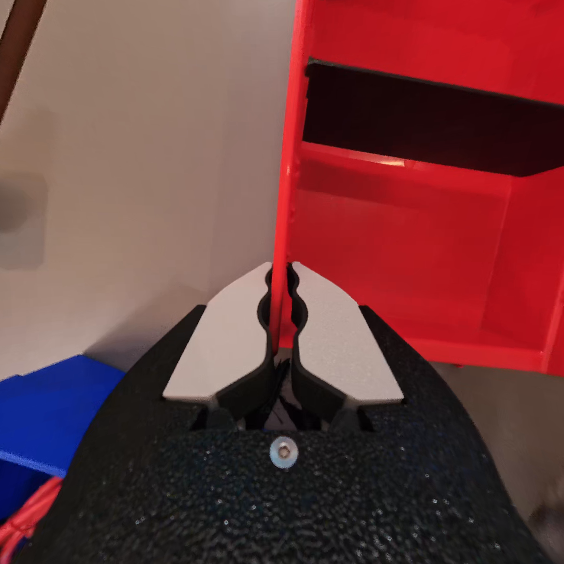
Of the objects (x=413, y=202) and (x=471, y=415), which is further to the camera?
(x=471, y=415)

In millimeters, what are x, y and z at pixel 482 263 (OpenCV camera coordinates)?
(175, -16, 213)

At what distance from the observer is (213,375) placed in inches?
2.69

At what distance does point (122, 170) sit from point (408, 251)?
0.800 feet

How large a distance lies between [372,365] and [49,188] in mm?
263

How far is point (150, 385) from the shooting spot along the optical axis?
6.6 cm

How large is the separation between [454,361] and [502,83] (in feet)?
0.740

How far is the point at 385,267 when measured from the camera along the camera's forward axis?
208mm

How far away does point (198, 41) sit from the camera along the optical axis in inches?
7.40

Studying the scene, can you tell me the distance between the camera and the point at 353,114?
14.7cm

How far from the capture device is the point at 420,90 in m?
0.123

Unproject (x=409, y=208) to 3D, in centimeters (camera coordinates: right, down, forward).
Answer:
(10.6, -6.1, 20.4)

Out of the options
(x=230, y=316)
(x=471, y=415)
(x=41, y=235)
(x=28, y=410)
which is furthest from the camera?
(x=471, y=415)

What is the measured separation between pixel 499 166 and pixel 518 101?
81 millimetres

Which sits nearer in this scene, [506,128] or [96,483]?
[96,483]

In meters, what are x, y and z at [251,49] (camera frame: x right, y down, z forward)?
(-0.024, -0.180, 0.190)

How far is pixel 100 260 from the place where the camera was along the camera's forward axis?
0.200m

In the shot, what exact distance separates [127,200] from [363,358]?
0.213m

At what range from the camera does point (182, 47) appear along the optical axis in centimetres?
18.8

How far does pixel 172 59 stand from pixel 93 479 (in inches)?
10.12

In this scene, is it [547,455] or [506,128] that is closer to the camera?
[506,128]

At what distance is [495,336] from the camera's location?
7.75 inches

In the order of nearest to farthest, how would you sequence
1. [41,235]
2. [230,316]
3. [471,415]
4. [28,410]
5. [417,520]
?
[417,520] → [230,316] → [28,410] → [41,235] → [471,415]
